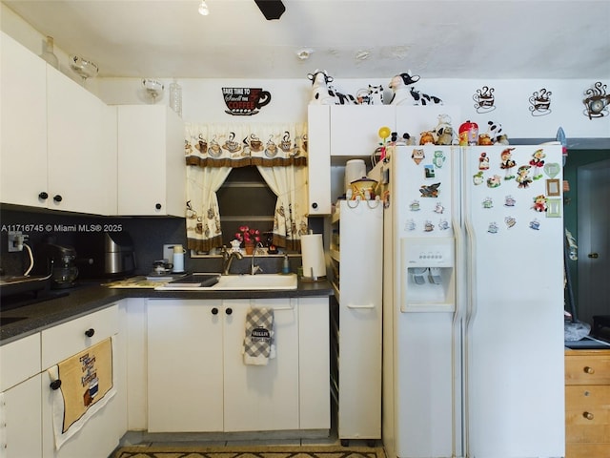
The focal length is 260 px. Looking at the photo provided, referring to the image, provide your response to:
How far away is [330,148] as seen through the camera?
75.7 inches

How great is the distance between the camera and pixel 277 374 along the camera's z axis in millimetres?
1555

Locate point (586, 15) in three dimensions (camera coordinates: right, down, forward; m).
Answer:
(1.65, -1.25, 1.53)

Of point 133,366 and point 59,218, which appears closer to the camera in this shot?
point 133,366

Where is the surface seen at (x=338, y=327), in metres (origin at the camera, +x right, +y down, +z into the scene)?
(0.21, 0.63, 1.66)

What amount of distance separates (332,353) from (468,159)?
157cm

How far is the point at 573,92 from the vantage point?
221cm

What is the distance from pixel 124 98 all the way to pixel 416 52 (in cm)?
231

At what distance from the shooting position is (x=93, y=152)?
5.60 ft

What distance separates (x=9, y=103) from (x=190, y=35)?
1034 mm

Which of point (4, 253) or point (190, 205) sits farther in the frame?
point (190, 205)

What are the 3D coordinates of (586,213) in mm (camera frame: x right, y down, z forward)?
(3084, -172, 2867)

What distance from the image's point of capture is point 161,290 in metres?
1.54

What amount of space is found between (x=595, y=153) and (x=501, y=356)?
2952 mm

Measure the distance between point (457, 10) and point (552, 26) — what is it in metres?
0.67

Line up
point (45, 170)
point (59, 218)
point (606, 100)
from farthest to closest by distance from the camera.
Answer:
1. point (606, 100)
2. point (59, 218)
3. point (45, 170)

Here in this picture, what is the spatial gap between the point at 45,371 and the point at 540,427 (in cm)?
232

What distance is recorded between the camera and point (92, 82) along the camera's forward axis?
2.13 m

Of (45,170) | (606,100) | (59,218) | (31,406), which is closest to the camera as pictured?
(31,406)

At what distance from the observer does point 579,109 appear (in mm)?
2213

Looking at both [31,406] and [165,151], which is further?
[165,151]

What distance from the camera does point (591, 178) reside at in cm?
286

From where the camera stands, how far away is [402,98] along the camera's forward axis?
1.94 meters
